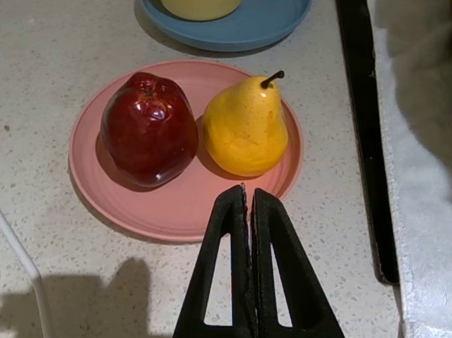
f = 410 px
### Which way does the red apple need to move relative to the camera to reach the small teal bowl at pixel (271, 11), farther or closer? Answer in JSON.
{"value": "farther"}

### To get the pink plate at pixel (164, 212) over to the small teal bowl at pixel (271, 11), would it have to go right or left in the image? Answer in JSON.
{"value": "right"}

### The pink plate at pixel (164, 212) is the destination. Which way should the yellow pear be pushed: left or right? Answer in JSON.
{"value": "left"}

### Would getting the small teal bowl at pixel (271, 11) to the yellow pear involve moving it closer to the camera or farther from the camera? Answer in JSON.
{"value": "closer"}

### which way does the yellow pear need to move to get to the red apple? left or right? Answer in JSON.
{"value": "left"}

